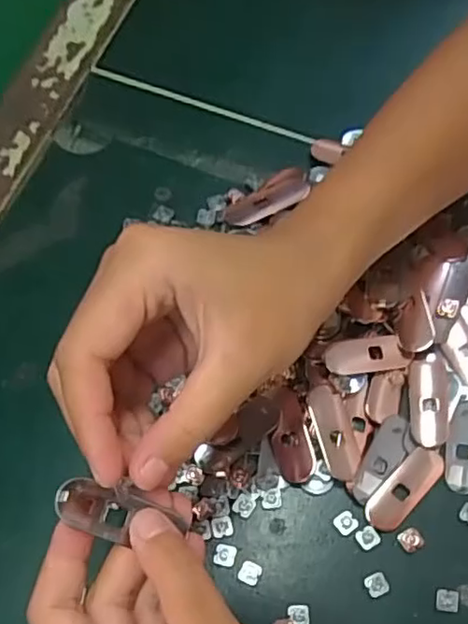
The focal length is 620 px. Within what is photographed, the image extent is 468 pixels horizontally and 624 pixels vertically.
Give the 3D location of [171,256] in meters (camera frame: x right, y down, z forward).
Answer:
(-0.020, -0.015, 0.217)

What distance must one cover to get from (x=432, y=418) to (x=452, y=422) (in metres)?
0.01

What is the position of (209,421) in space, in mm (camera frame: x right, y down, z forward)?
(-9, 39, 215)

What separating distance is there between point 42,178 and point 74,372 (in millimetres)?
228

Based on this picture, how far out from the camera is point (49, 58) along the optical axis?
455mm

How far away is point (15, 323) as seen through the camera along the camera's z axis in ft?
1.14

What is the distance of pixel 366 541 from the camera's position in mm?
280

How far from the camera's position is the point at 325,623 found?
0.26 meters

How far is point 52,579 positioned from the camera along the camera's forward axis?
200mm

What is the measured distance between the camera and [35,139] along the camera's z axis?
421 mm

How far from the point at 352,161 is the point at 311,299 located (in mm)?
82

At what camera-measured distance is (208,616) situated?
18.4 cm

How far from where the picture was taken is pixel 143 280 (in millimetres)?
211

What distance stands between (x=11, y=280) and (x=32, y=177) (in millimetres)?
72

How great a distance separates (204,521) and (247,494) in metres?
0.03

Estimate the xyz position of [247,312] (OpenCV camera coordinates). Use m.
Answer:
(0.005, 0.003, 0.227)

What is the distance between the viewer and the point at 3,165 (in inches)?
16.20
